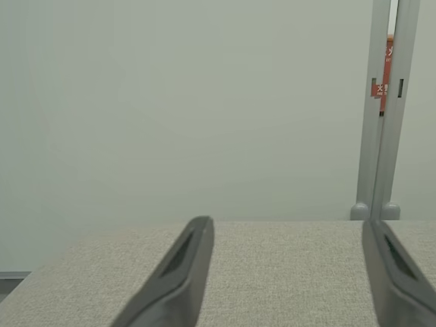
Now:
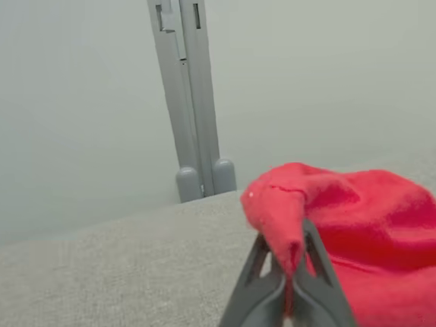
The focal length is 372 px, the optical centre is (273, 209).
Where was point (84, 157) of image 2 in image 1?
[289, 179]
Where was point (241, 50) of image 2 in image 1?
[430, 115]
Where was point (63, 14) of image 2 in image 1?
[306, 77]
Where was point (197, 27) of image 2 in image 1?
[398, 96]
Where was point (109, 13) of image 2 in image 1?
[337, 79]
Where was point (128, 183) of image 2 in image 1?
[313, 205]
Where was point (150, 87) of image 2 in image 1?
[350, 134]
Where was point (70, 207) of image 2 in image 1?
[267, 214]
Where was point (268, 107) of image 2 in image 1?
out of view
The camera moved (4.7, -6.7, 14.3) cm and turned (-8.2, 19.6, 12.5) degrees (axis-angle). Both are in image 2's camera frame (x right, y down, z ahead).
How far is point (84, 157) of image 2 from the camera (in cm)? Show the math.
Same point in image 1: (289, 179)
Lens distortion: small
With the camera's turn undone = (289, 179) rotated by (8.2, -19.6, -12.5) degrees = (144, 133)
Disparity in x = 144 - 84 = 60 px
Pixels from centre = 144 - 273 = -129 px
Depth = (focal length * move right - pixels from centre * move ahead) / disparity = (372 * 4.7 - (-129) * 14.3) / 60 = (1748.4 - (-1844.7)) / 60 = 3593.1 / 60 = 59.9 cm
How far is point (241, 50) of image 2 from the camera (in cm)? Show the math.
Same point in image 1: (430, 115)
Lens distortion: small
With the camera's turn undone = (430, 115) rotated by (8.2, -19.6, -12.5) degrees = (271, 47)
Disparity in x = 271 - 241 = 30 px
Pixels from centre = 271 - 273 = -2 px
Depth = (focal length * move right - pixels from centre * move ahead) / disparity = (372 * 4.7 - (-2) * 14.3) / 30 = (1748.4 - (-28.6)) / 30 = 1777 / 30 = 59.2 cm
